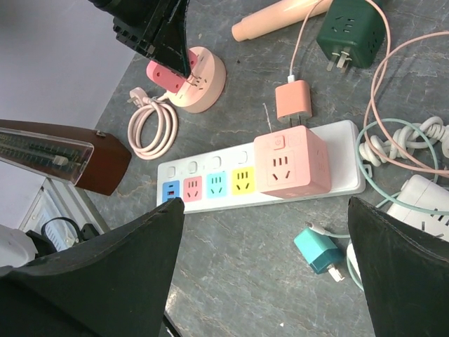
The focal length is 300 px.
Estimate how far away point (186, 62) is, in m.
0.415
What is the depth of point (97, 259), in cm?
7.6
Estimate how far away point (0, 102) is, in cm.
55.1
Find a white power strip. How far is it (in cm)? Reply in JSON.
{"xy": [208, 178], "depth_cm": 41.3}
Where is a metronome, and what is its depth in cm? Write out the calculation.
Pixel: (76, 154)
Endpoints: (42, 175), (56, 125)
Apparent size = sqrt((56 - 42)**2 + (175 - 125)**2) = 52 px
Actual size ~ 8.5 cm
Distance from the camera = focal length * actual size / apparent size = 300 * 8.5 / 52 = 49.0 cm
